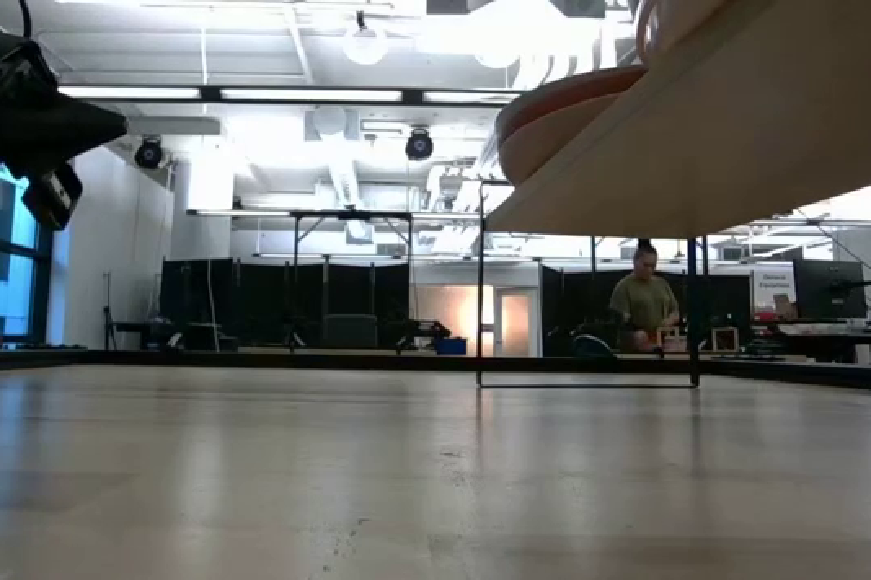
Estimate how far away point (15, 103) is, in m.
0.365
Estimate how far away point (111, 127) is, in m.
0.382
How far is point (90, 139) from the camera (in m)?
0.382
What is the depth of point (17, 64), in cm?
36.6
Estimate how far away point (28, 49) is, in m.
0.413
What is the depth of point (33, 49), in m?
0.418
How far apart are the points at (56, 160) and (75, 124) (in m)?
0.035
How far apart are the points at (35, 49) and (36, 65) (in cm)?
1.2
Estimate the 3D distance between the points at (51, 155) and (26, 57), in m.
0.099
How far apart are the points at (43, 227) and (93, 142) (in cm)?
10.0
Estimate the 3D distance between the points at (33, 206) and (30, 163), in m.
0.045
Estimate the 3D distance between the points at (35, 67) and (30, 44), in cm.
1.7
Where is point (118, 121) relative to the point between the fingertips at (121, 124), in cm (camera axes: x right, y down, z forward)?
0.0, -0.1, -0.5
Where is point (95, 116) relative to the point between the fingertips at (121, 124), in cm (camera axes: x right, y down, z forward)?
-1.4, -0.3, -0.9
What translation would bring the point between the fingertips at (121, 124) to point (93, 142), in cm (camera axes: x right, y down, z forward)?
-1.9, 1.4, -0.2
